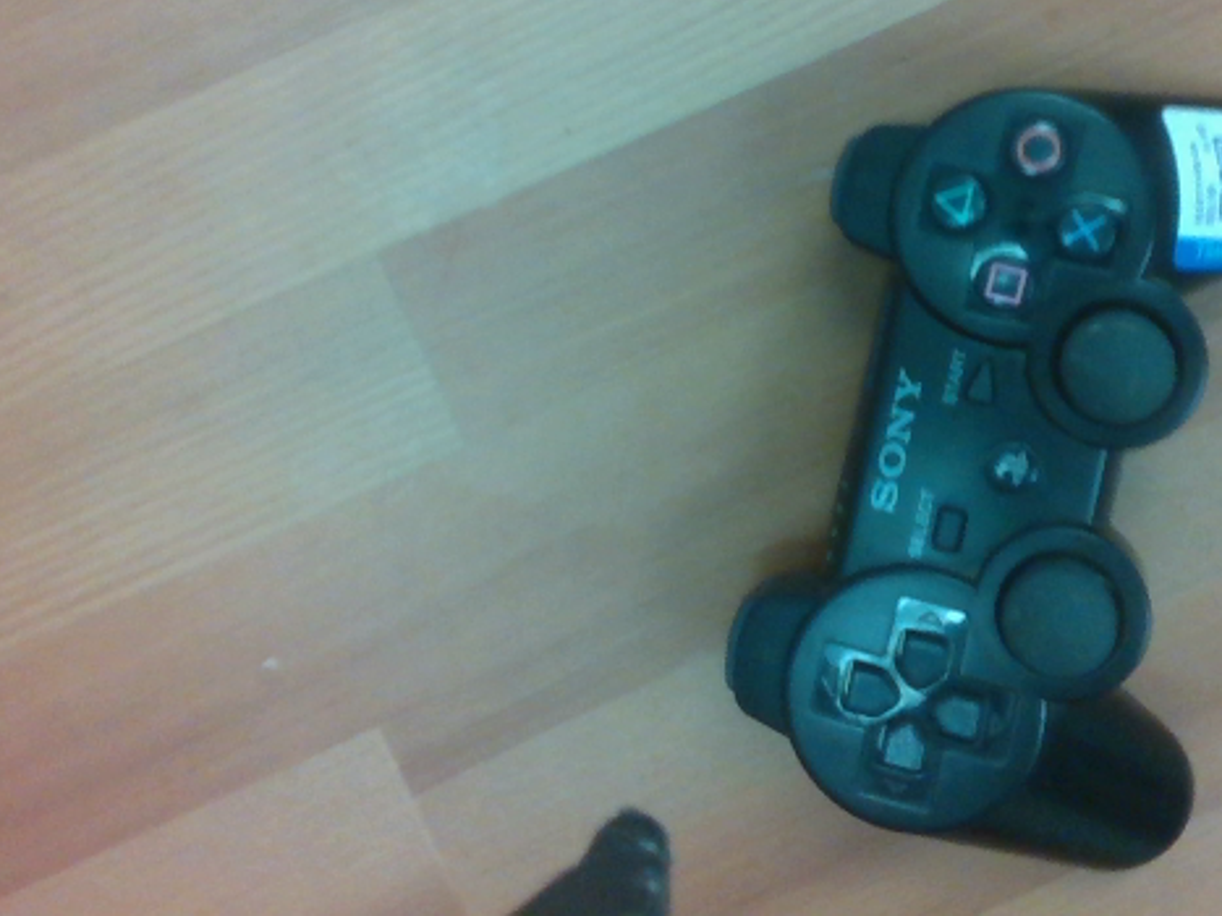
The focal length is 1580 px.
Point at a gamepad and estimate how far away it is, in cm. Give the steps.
Pixel: (940, 673)
Edges: (937, 830), (1105, 96)
Size in pixels = √((1105 − 937)² + (830 − 96)²) = 753 px
Physical size ≈ 12.2 cm
Distance from the camera = focal length × physical size ÷ size in pixels = 1580 × 12.2 ÷ 753 = 25.6 cm
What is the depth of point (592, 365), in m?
0.300
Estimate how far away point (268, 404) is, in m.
0.300
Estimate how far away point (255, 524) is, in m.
0.300
